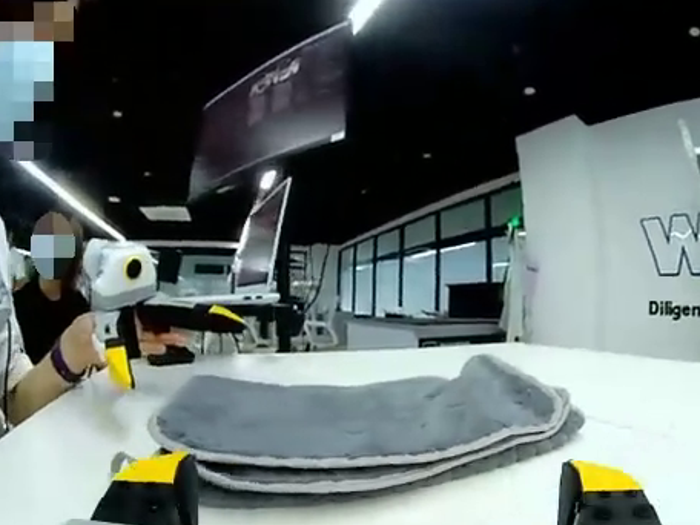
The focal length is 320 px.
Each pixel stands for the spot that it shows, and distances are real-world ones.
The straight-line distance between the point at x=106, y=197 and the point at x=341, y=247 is 4264 mm.
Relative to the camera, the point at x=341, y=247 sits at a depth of 5806 mm.
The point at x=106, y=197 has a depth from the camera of 4121 mm.
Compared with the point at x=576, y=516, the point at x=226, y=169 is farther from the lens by 761 mm.
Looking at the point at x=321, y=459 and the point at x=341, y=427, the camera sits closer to the point at x=321, y=459.
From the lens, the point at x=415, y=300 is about 5092 mm away.
